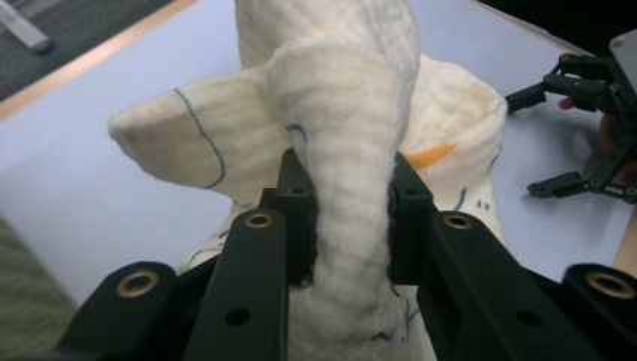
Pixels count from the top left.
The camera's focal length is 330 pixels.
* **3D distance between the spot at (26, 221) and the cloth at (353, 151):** 30.3 centimeters
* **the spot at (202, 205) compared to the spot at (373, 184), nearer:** The spot at (373, 184)
